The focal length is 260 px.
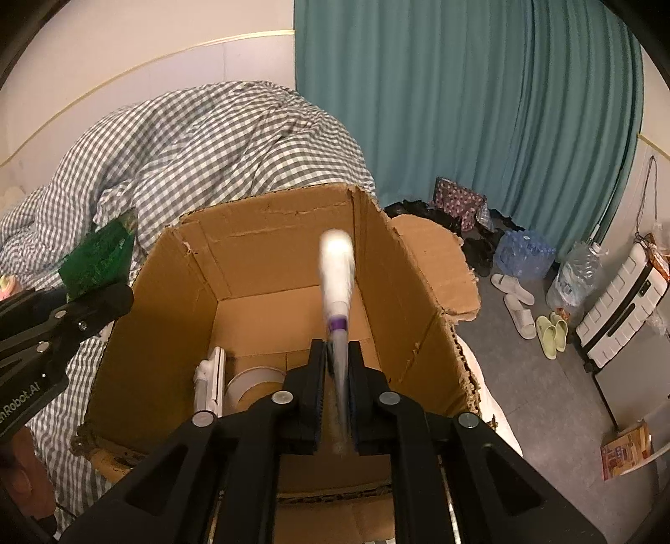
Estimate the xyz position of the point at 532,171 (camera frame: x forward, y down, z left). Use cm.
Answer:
(136.2, -80.2, -145.4)

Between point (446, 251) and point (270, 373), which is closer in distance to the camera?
point (446, 251)

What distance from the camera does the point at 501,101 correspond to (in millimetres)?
1164

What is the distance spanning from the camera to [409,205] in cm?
166.3

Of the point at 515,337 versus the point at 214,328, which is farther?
the point at 515,337

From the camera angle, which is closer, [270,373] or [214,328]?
[270,373]

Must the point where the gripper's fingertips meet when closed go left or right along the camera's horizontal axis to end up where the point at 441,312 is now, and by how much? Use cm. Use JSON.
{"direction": "right", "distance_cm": 6.0}

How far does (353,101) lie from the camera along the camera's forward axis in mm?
1122

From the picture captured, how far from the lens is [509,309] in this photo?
109.8 cm

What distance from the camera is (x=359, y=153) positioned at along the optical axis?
60.3cm

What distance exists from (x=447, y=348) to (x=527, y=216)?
6.936 feet

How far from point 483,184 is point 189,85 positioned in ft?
6.589

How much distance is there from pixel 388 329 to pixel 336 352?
0.478 ft

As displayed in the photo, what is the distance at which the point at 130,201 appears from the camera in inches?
13.41

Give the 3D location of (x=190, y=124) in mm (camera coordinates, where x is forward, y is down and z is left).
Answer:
(393, -318, 294)

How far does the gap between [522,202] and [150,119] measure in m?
2.205

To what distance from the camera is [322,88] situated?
104.5 centimetres

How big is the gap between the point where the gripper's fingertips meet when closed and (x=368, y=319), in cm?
19.4

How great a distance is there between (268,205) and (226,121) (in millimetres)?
262

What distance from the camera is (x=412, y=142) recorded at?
1.385 m

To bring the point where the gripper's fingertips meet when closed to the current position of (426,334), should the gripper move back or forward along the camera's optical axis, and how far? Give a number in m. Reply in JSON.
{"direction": "forward", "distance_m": 0.028}

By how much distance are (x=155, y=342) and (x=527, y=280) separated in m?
1.703

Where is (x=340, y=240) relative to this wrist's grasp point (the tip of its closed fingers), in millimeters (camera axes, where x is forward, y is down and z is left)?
(6, -58, -2)

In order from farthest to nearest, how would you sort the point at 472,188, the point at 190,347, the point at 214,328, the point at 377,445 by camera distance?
the point at 472,188 > the point at 214,328 > the point at 190,347 > the point at 377,445

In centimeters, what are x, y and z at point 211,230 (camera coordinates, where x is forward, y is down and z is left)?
(28.6, -6.1, 15.1)

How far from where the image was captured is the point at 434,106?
47.55 inches

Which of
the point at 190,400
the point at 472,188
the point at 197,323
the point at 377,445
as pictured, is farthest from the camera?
the point at 472,188
